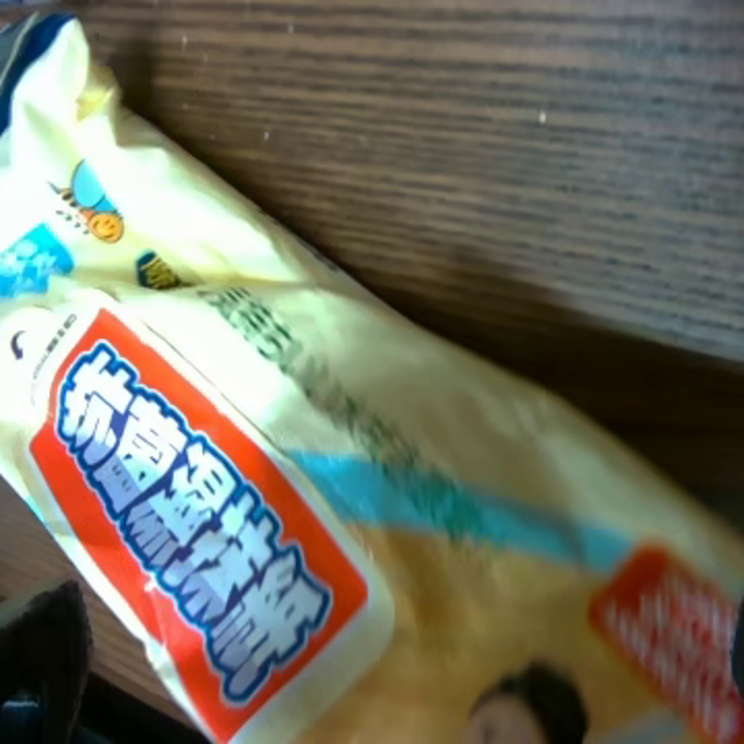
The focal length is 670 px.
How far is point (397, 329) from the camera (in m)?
0.13
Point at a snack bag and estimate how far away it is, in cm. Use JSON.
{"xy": [397, 565], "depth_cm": 10.7}
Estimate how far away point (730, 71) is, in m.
0.10
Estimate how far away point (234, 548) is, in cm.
11.5
